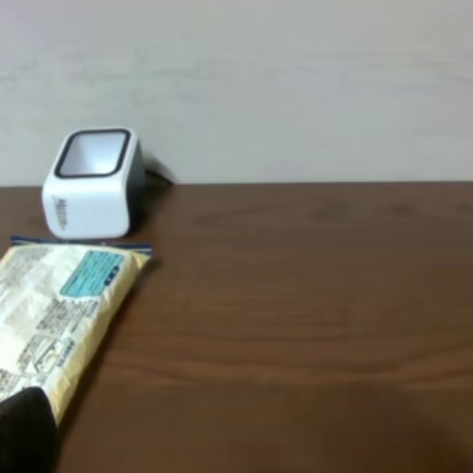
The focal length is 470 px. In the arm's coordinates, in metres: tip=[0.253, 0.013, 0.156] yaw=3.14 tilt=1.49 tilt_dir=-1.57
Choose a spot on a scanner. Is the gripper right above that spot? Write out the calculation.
Scanner: at (92, 179)
Spot straight below the gripper: below the picture
Offset right in the picture: about -0.204 m
Offset up in the picture: about 0.391 m
Picture right, in the arm's axes = (cos(yaw), sin(yaw)) = (cos(3.14), sin(3.14)) = (-1.000, 0.002)
Picture up, in the arm's axes = (-sin(yaw), cos(yaw)) = (-0.002, -1.000)
Move = offset right * picture right + offset up * picture up = -0.204 * (-1.000, 0.002) + 0.391 * (-0.002, -1.000) = (0.203, -0.391) m
Goal = tip + move = (0.253, 0.013) + (0.203, -0.391) = (0.456, -0.378) m
Distance to move = sqrt(0.203^2 + (-0.391)^2) = 0.441 m
Lined up (within 0.02 m)? 0.441 >= 0.02, so no
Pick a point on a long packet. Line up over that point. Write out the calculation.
Long packet: at (15, 344)
Spot straight below the gripper: below the picture
Offset right in the picture: about -0.190 m
Offset up in the picture: about 0.182 m
Picture right, in the arm's axes = (cos(yaw), sin(yaw)) = (cos(3.14), sin(3.14)) = (-1.000, 0.002)
Picture up, in the arm's axes = (-sin(yaw), cos(yaw)) = (-0.002, -1.000)
Move = offset right * picture right + offset up * picture up = -0.190 * (-1.000, 0.002) + 0.182 * (-0.002, -1.000) = (0.190, -0.182) m
Goal = tip + move = (0.253, 0.013) + (0.190, -0.182) = (0.443, -0.169) m
Distance to move = sqrt(0.190^2 + (-0.182)^2) = 0.263 m
Lined up already (within 0.02 m)? 0.263 >= 0.02, so no
